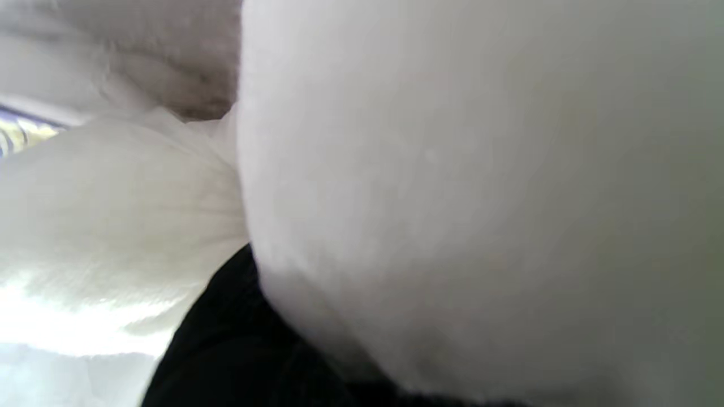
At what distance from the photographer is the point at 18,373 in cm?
67.9
